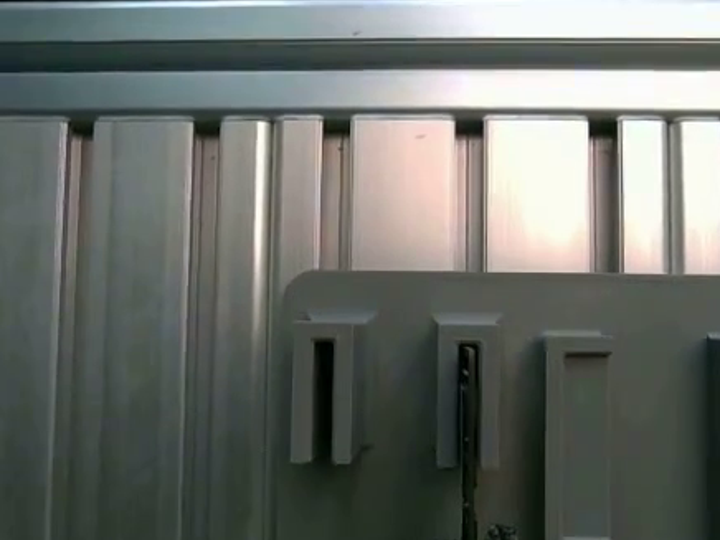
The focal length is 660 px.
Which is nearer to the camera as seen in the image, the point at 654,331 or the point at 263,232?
the point at 654,331

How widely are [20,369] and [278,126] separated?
0.347 feet

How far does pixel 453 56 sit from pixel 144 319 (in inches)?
4.78

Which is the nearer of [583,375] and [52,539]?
[583,375]

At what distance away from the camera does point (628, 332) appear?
0.177 metres

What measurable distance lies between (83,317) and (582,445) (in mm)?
149

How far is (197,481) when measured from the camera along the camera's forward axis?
0.194 metres

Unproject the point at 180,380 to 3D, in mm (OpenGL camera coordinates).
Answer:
(-52, -33, -197)

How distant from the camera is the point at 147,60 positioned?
208mm

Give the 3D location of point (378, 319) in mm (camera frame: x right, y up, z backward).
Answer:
(6, -14, -186)

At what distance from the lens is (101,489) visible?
197 mm

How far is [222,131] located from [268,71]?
0.075 feet

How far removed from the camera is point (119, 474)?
7.74 inches

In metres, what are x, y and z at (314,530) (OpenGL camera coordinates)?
(-0.013, -0.074, -0.185)

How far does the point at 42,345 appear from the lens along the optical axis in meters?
0.203

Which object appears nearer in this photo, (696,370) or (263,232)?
(696,370)

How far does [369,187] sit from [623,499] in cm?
11.4

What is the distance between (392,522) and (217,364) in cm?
6.8

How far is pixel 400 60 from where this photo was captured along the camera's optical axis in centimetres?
19.9

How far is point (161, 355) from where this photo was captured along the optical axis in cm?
19.8

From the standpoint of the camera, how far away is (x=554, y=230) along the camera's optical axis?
188 millimetres
